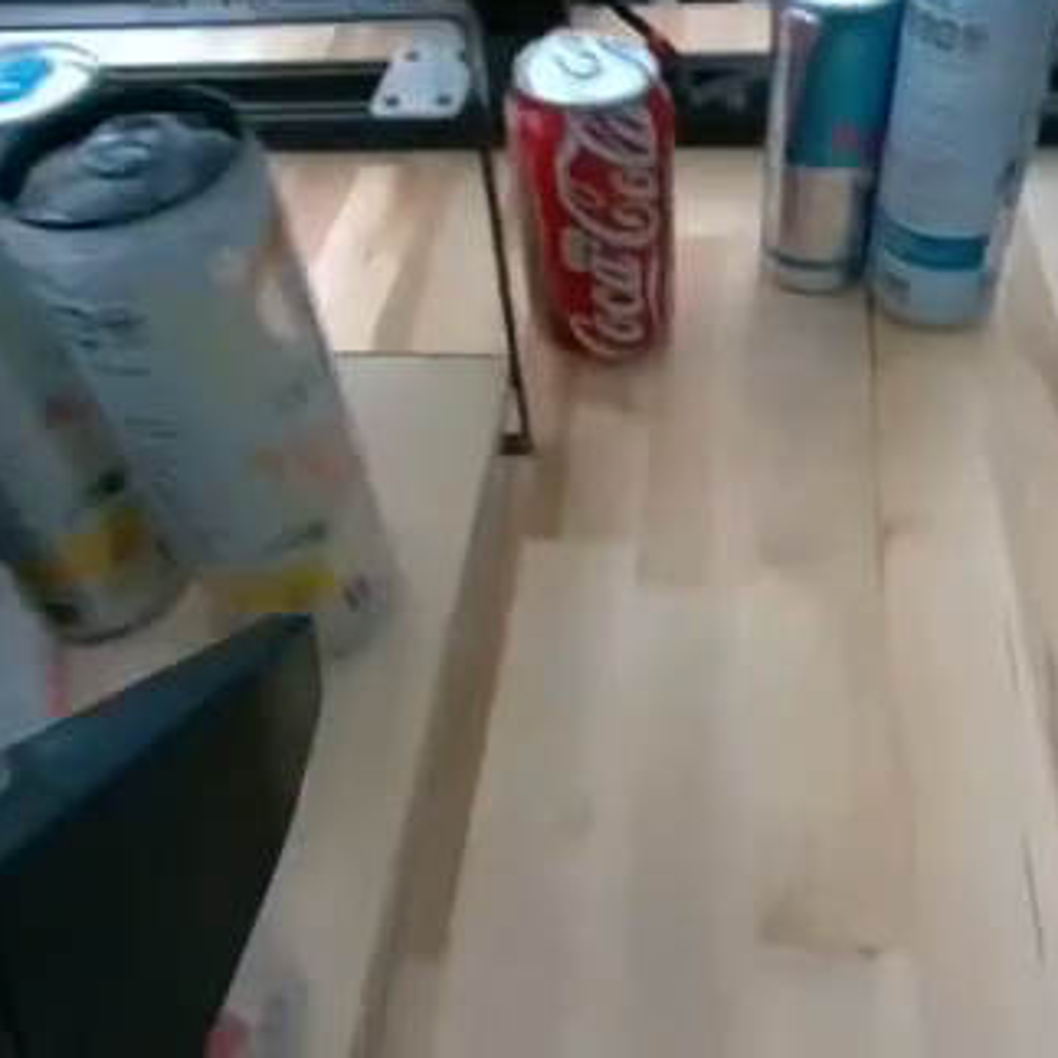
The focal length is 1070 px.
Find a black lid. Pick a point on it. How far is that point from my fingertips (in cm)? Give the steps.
Where the fingertips would meet: at (703, 663), depth ≈ 11.0 cm
Black lid: at (126, 155), depth ≈ 22.5 cm
Ahead = object depth - fingertip depth = 22.5 - 11.0 = 11.5 cm
Right of the fingertips ≈ -11.2 cm
Down from the fingertips ≈ -8.8 cm
Straight-line distance = √(ahead² + right² + down²) = √(11.5² + (-11.2)² + (-8.8)²) = 18.3 cm
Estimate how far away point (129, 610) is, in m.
0.321
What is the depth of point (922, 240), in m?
0.438
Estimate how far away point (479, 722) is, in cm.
35.1
